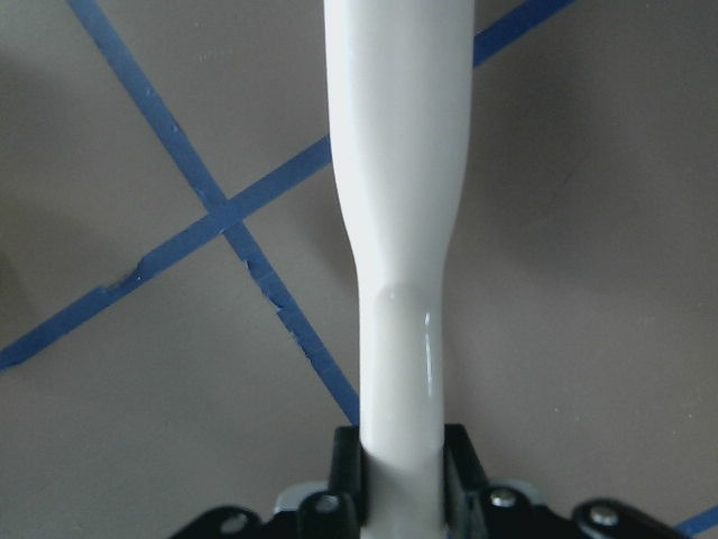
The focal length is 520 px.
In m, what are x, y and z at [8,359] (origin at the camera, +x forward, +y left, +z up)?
(0.234, 0.162, -0.043)

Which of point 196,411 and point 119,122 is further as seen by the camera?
point 196,411

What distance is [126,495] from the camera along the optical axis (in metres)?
0.248

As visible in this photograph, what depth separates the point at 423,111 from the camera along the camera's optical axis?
0.143 metres

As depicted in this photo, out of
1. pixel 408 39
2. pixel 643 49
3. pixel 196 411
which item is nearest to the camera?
pixel 408 39

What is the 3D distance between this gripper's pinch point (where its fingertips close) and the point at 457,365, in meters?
0.077

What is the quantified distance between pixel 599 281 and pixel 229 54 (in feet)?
0.580

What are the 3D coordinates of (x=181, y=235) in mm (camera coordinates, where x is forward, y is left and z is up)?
(219, 78, 13)

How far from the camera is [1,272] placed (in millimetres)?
225

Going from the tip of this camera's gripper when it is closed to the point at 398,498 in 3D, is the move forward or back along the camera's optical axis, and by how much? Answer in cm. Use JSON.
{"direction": "back", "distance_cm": 2.2}

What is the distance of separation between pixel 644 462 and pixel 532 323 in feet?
0.282

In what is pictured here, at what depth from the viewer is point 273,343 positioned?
22.9 cm

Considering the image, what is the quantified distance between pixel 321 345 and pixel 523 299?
0.090m

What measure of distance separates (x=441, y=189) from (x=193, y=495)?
0.639ft

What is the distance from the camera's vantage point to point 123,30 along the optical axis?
0.200 metres

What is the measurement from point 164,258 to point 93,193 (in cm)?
3.9

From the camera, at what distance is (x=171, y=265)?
0.222 meters

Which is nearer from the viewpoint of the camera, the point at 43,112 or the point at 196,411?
the point at 43,112

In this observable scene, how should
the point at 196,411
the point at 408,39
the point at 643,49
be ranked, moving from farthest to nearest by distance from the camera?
the point at 196,411 > the point at 643,49 > the point at 408,39

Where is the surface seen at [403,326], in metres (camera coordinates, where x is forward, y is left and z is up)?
(0.143, -0.010, -0.017)

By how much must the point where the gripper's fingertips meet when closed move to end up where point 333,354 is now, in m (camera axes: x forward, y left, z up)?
(0.070, 0.025, 0.021)

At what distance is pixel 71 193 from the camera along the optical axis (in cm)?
21.6

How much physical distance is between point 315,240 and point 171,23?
101mm

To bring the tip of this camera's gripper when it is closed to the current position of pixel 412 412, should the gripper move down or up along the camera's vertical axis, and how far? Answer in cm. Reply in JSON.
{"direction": "up", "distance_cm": 2.0}

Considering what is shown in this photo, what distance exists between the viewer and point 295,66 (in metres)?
0.203

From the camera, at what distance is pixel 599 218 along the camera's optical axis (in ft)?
0.699

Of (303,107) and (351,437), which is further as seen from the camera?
(303,107)
